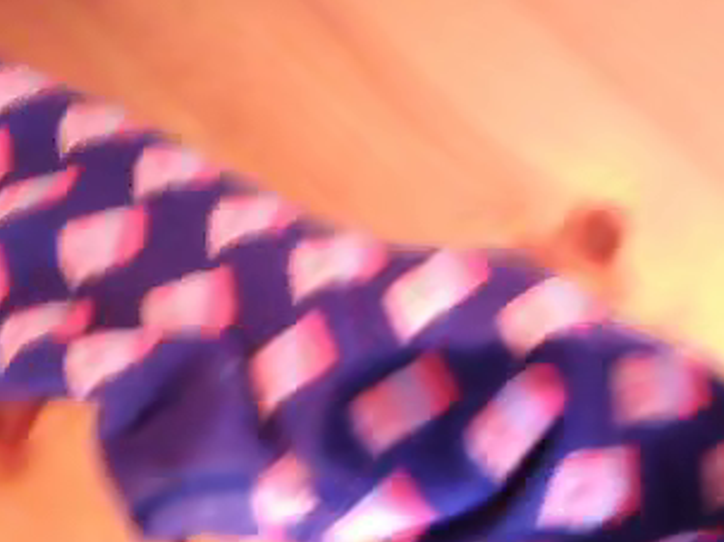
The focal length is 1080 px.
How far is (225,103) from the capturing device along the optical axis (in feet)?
0.989

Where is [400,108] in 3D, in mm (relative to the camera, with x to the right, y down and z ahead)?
(10, -43, 290)

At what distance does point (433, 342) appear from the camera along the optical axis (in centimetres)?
23.4

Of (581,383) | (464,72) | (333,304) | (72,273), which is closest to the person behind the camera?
(581,383)

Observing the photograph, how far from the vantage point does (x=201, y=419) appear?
23.2 centimetres

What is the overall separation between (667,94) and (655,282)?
5.2 cm

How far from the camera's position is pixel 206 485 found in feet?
0.751

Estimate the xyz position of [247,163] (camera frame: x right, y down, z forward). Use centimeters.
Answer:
(-3.0, -2.8, 29.3)

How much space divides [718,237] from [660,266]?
16mm

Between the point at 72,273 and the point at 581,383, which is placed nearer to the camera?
the point at 581,383

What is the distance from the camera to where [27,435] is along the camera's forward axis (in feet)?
0.907

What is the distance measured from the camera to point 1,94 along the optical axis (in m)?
0.302

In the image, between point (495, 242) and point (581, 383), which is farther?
point (495, 242)

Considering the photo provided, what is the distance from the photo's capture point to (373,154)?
0.941 feet

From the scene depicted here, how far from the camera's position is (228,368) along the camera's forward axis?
0.779ft

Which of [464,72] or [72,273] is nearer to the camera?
[72,273]

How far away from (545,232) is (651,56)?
2.20 inches

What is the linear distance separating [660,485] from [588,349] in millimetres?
31

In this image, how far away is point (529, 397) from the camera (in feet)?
0.708

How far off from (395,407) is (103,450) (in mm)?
67

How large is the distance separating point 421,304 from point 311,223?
0.038 meters

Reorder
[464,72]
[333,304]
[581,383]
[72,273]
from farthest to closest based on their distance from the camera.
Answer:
1. [464,72]
2. [72,273]
3. [333,304]
4. [581,383]

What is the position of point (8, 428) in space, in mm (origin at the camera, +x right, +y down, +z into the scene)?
(-87, 40, 278)
